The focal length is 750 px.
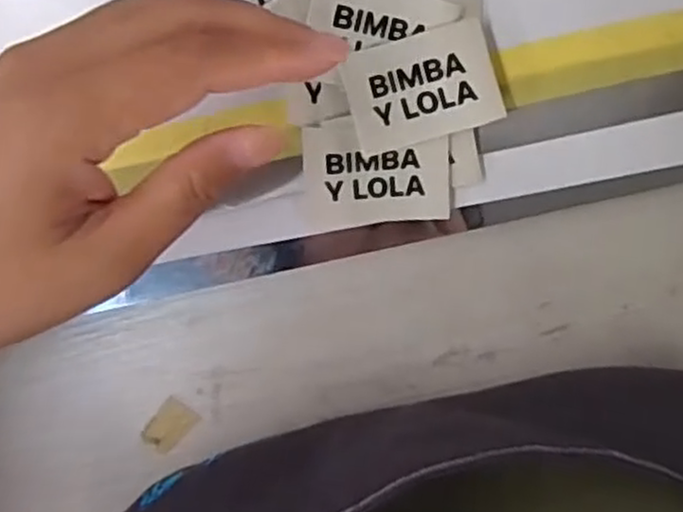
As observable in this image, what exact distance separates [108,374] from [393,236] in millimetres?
147

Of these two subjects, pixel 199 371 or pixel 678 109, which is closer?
pixel 678 109

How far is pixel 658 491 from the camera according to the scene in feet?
0.733

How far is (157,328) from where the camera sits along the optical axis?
344mm

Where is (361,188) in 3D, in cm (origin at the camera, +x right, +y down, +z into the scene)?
(0.8, -2.8, 30.0)

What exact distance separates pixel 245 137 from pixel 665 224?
0.200 metres

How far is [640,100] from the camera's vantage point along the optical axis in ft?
0.970

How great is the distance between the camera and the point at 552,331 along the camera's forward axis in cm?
33.6

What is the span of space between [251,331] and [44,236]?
149 mm

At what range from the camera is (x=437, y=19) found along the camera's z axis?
0.911 feet

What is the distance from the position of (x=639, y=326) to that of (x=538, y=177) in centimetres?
8.8

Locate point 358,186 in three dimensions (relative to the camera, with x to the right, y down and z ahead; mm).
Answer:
(7, -29, 300)

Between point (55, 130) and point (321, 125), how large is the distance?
0.395 ft

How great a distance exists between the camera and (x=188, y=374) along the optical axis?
348 millimetres

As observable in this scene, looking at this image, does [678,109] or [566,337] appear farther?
[566,337]

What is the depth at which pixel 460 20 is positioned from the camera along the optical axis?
0.279 meters

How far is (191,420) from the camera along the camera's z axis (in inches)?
13.90

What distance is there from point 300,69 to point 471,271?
0.150 metres

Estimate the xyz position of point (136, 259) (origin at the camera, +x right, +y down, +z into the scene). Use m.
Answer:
(-0.059, 0.000, 0.219)

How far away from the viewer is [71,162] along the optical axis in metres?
0.197
